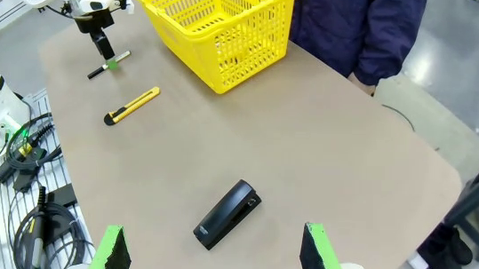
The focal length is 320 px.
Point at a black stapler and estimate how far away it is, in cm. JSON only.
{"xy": [227, 215], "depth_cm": 46.9}
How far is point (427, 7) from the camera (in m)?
2.13
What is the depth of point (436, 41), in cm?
187.6
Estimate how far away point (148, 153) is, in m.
0.63
